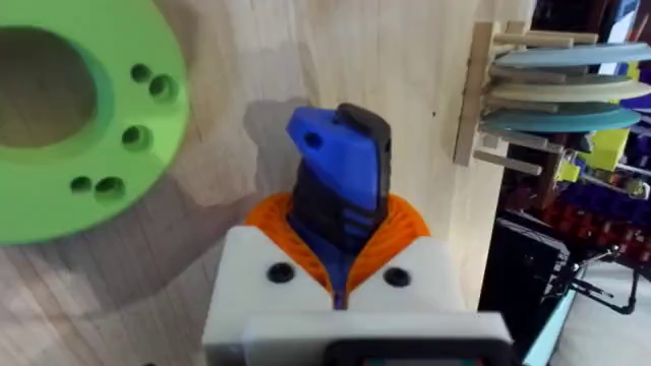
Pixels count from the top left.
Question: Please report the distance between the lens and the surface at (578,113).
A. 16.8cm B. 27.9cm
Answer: B. 27.9cm

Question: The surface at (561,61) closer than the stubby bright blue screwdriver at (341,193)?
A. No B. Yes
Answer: A. No

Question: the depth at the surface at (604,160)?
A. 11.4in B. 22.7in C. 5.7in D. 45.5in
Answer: D. 45.5in

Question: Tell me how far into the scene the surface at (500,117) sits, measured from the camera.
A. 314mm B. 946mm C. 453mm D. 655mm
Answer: A. 314mm

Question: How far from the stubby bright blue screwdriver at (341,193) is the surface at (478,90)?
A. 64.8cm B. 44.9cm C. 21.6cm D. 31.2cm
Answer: C. 21.6cm

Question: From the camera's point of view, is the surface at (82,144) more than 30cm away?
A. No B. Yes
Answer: A. No

